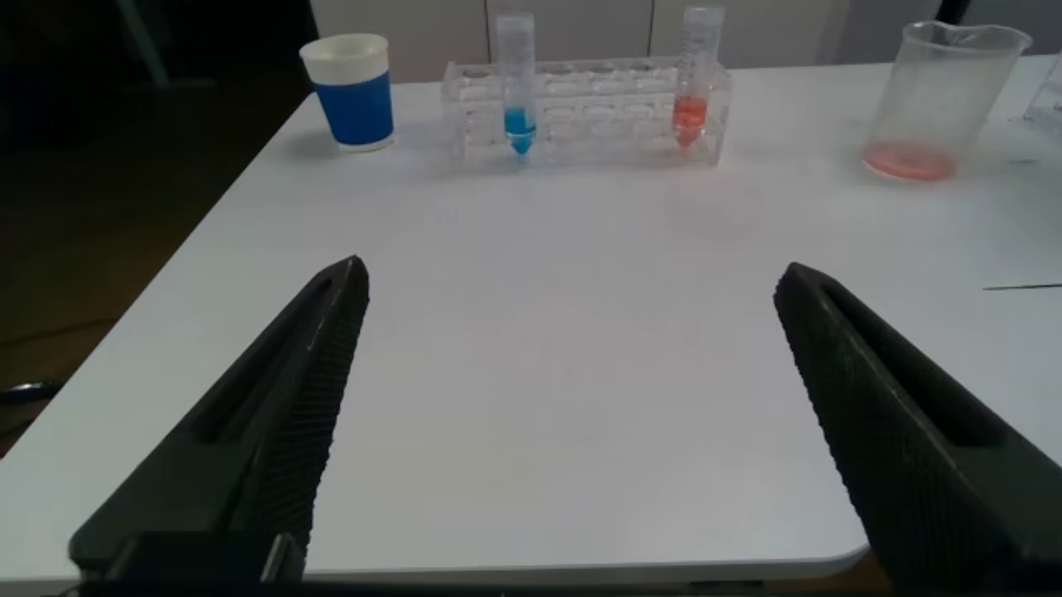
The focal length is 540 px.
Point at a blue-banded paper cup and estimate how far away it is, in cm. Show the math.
Position in the image: (344, 58)
Endpoints: (343, 36), (351, 150)
Span in pixels = √((351 − 343)² + (150 − 36)²) = 114 px
Actual span ≈ 10.5 cm
Depth = focal length × actual span ÷ span in pixels = 540 × 10.5 ÷ 114 = 49.7 cm
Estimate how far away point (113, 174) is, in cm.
222.0
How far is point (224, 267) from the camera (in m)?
0.39
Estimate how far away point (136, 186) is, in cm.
213.5
